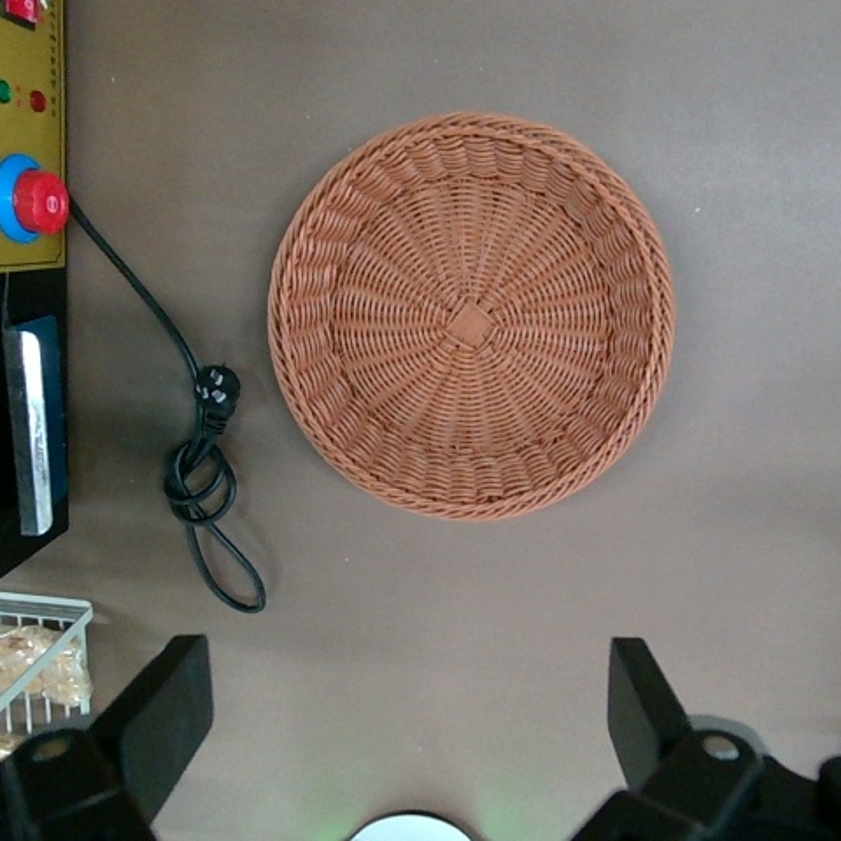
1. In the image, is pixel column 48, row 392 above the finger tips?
Yes.
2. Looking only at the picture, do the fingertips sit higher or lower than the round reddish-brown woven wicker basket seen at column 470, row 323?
In the picture, the fingertips appear lower than the round reddish-brown woven wicker basket seen at column 470, row 323.
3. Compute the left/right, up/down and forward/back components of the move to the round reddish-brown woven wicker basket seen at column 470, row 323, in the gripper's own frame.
Shift 1.8 cm to the right, 7.3 cm up and 37.8 cm forward.
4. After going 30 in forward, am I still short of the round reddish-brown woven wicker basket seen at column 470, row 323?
No
